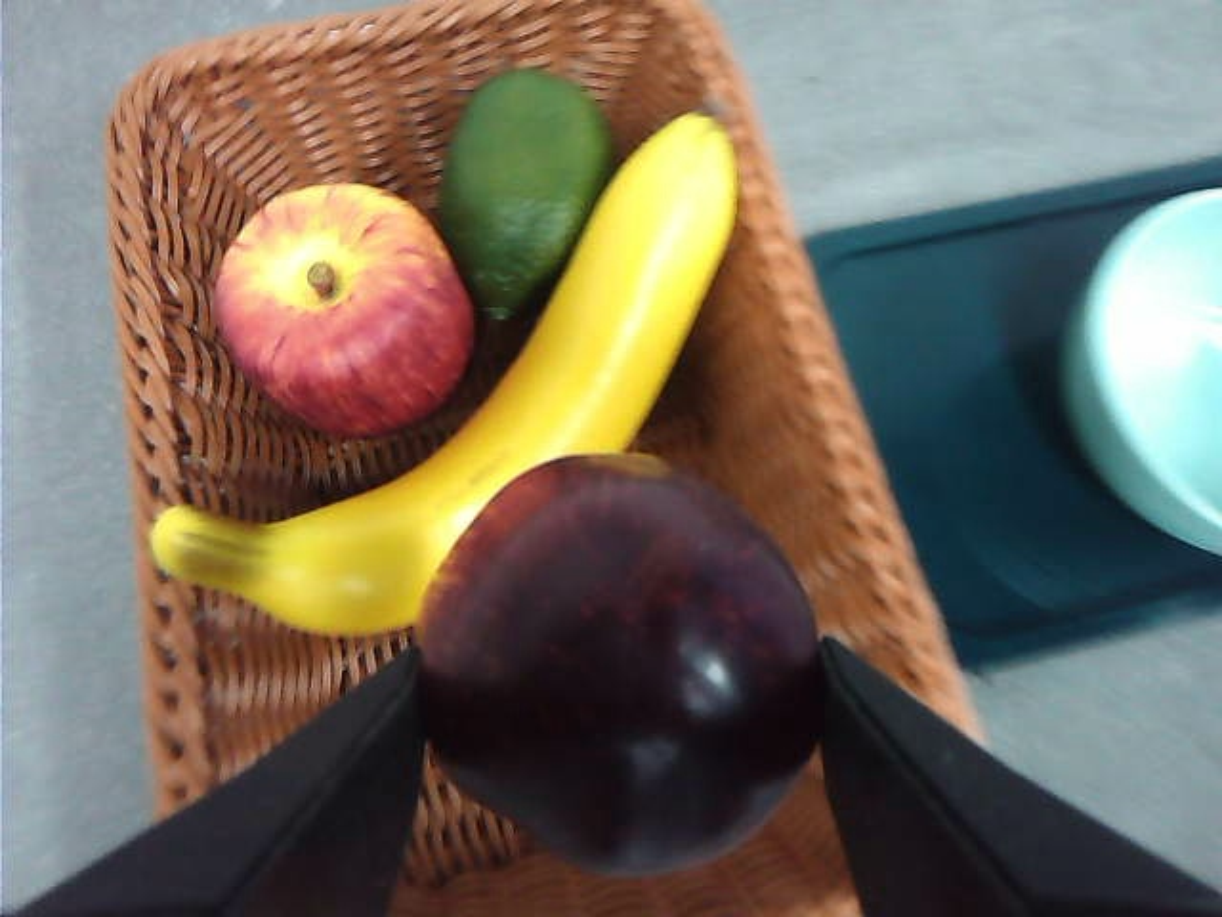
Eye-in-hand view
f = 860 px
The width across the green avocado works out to 4.6 centimeters.
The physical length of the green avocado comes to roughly 7.4 centimeters.
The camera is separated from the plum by 9.9 centimeters.
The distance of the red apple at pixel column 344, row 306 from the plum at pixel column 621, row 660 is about 16.9 centimeters.
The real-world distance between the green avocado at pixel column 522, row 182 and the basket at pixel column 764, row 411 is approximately 10.1 centimeters.
